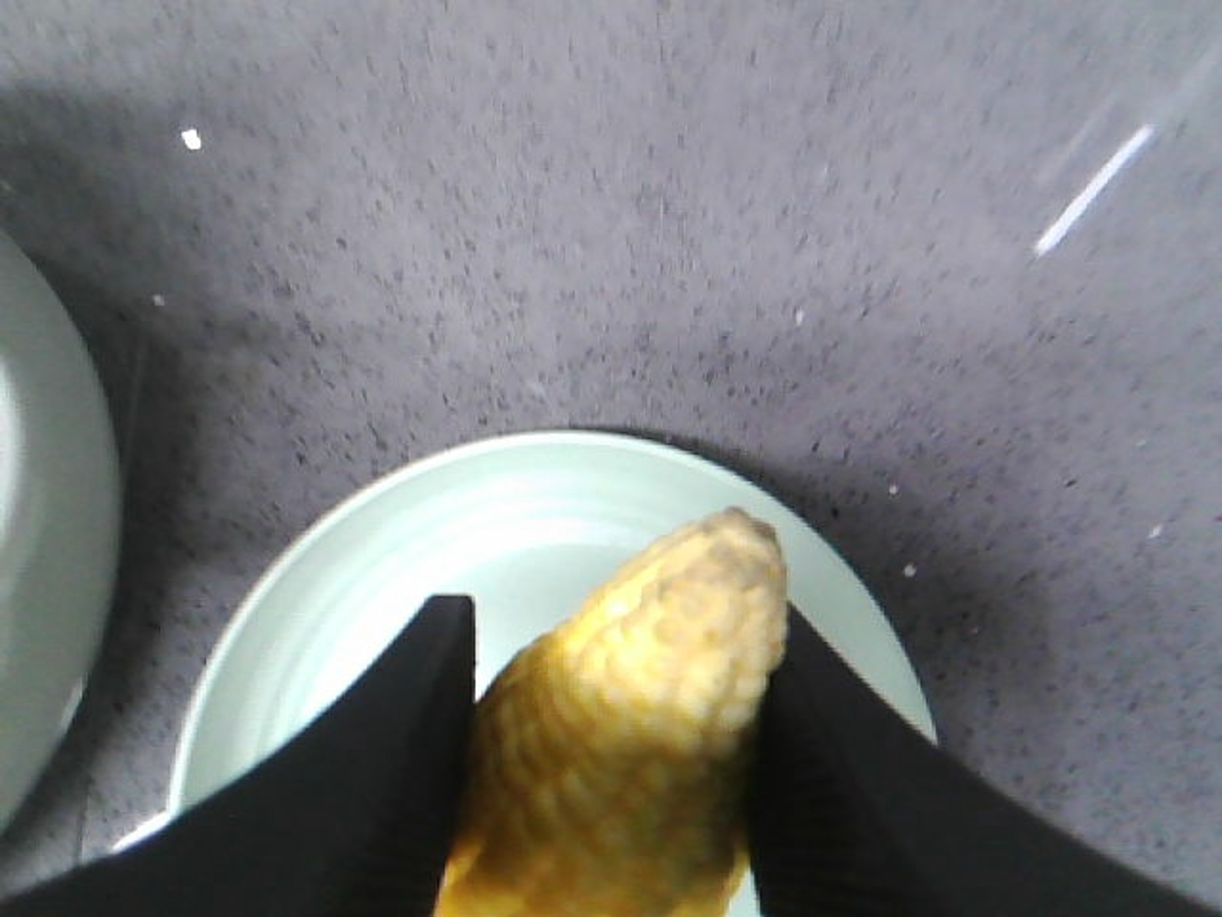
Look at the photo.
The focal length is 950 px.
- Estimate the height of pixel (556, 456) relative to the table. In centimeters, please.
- Approx. 3.0 centimetres
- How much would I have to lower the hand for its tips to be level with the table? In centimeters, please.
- Approx. 16.1 centimetres
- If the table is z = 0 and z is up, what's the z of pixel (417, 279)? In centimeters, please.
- Approx. 0.0 centimetres
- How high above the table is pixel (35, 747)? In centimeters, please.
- Approx. 2.9 centimetres
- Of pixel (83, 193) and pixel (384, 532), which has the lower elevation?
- Pixel (83, 193)
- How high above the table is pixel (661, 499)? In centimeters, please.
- Approx. 2.5 centimetres
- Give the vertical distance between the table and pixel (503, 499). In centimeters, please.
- Approx. 2.2 centimetres
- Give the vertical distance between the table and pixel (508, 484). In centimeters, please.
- Approx. 2.4 centimetres
